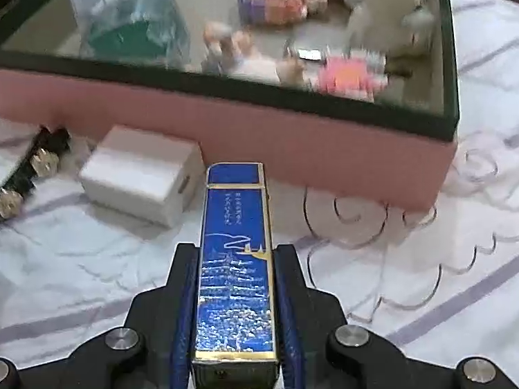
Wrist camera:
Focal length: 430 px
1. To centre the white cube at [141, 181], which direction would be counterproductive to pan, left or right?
right
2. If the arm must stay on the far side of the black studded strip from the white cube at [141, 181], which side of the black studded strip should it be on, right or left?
left
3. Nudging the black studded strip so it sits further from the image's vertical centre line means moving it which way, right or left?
left
